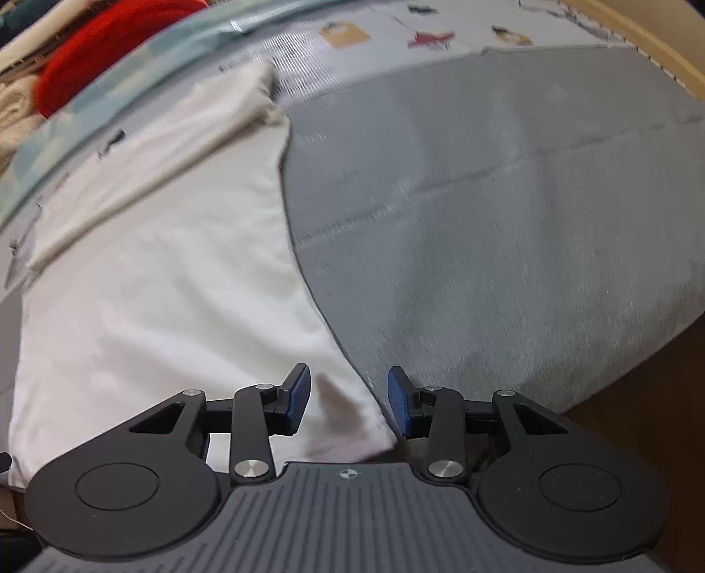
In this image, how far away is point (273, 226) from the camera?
0.26 metres

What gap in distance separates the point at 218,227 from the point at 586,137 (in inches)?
14.11

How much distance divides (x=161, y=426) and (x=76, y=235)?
1.483 feet

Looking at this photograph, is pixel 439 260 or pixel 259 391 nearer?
pixel 259 391

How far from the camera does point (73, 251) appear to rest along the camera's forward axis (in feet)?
1.11

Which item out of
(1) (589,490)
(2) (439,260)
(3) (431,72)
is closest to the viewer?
(1) (589,490)

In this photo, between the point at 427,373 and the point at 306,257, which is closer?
the point at 427,373

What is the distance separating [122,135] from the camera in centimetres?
46.3

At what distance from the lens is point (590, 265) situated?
18.5 cm

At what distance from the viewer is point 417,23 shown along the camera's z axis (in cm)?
39.4

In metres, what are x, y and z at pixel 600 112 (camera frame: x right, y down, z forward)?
(0.279, -0.203, 0.240)

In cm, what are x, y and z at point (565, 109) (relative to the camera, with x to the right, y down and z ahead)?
(23.0, -19.6, 25.0)

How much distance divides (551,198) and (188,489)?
272 millimetres

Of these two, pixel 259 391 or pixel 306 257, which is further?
pixel 306 257

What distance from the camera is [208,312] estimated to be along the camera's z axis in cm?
23.6

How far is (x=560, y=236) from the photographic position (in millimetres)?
198

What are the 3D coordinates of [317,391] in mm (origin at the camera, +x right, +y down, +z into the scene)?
(-18, 57, 194)

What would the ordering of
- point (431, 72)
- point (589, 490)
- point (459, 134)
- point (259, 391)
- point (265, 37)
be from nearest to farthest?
point (589, 490) < point (259, 391) < point (459, 134) < point (431, 72) < point (265, 37)

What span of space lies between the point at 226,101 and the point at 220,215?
0.605 ft

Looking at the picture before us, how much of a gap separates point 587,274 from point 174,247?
34.0cm

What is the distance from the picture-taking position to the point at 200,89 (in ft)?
1.35

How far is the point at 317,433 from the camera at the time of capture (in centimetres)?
18.3

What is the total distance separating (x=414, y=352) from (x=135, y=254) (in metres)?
0.29
